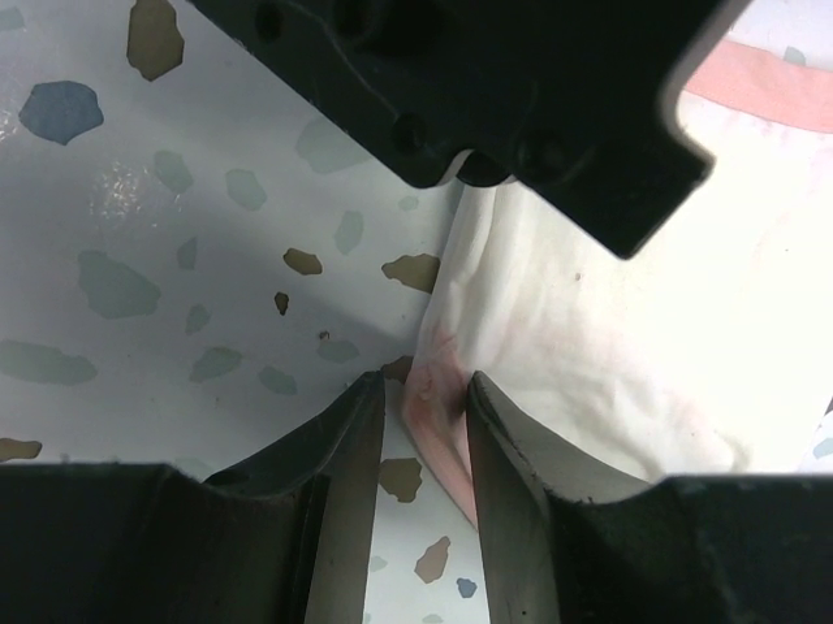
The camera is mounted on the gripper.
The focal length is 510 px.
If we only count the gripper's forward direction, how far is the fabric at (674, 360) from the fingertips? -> 1.8 centimetres
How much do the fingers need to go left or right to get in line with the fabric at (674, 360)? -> 8.5 centimetres right
